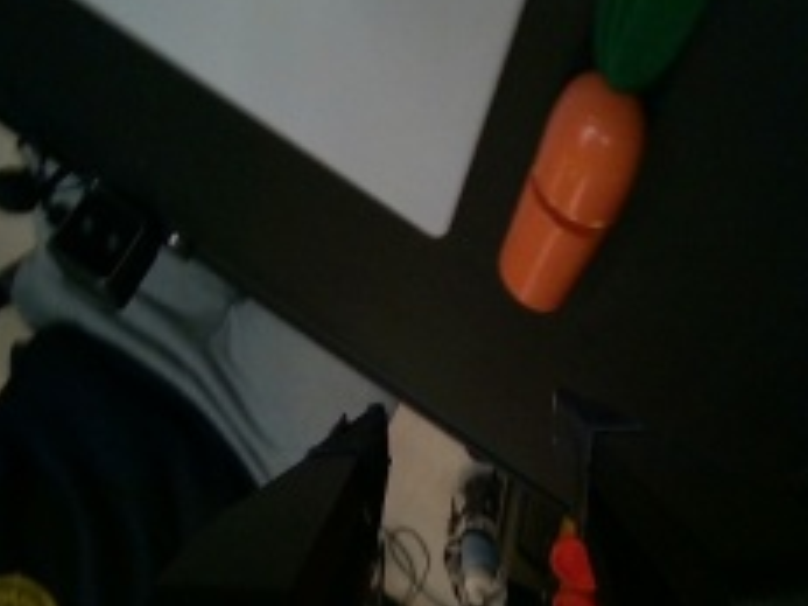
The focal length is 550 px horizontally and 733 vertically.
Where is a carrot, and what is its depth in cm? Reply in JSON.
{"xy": [571, 187], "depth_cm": 20.4}
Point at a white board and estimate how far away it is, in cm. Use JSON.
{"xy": [309, 19], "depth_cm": 22.5}
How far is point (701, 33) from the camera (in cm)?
18.8
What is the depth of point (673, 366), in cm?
25.5
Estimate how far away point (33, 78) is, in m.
0.291
